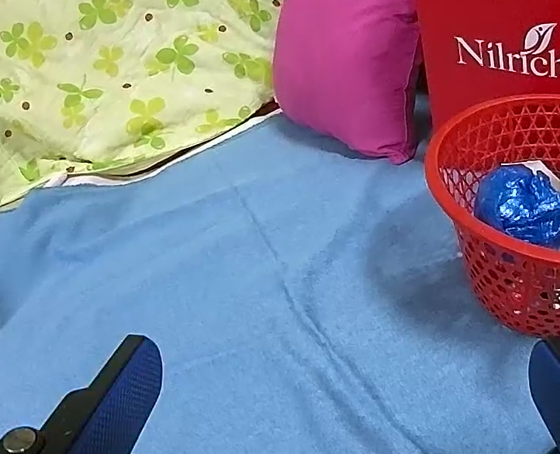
Operator: What is the depth value of the surface at x=534, y=12?
Robot: Looks like 35.5cm.
Operator: What is the depth value of the surface at x=509, y=73?
Robot: I'd say 42.1cm.
Operator: Is the surface at x=322, y=314 nearer the camera than the surface at x=504, y=373, or is it the reverse?
Robot: The surface at x=504, y=373 is the nearer one.
Operator: What's the camera's distance to the surface at x=36, y=420?
Robot: It's roughly 45.5cm from the lens.
Operator: Tell me the distance between the surface at x=534, y=12 and the surface at x=509, y=73.
Robot: Approximately 7.8cm.
Operator: Is the surface at x=342, y=156 more in the foreground than the surface at x=5, y=411? True or false?
Robot: False
Operator: Let me check the distance from the surface at x=5, y=411 to the surface at x=322, y=314.
Robot: The distance is about 41.2cm.
